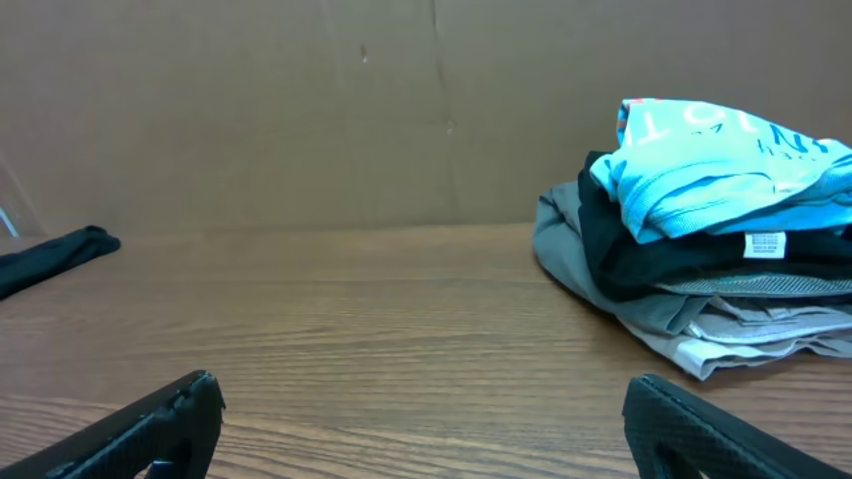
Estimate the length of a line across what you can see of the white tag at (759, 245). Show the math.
Actual size ≈ 2.5 cm
Opposite edges: (746, 245), (784, 245)
Size in pixels = 784 − 746 = 38 px
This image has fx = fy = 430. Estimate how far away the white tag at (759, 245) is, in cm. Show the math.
Depth = focal length × actual size ÷ size in pixels = 430 × 2.5 ÷ 38 = 28.3 cm
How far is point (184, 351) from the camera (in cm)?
44.1
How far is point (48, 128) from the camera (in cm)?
72.9
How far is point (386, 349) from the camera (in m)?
0.406
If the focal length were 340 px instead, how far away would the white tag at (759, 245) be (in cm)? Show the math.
Depth = focal length × actual size ÷ size in pixels = 340 × 2.5 ÷ 38 = 22.4 cm
